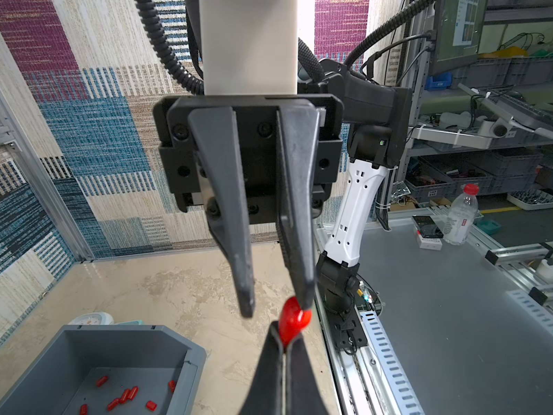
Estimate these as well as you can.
does the grey bin at pixel x=166, y=336 sit further than 20 cm away from the lens
=> Yes
Let me check the distance from the surface at x=146, y=381 to the grey bin at pixel x=166, y=336. Tell me briefly.
=> Approximately 11.1 cm.
Estimate, in the real 3D scene, the distance from the surface at x=412, y=247 to the surface at x=329, y=51. Answer in a sentence.
=> My estimate is 56.8 cm.
Tell me: the surface at x=62, y=242 or the surface at x=329, y=51, which is nearer the camera? Answer in a sentence.
=> That would be the surface at x=329, y=51.
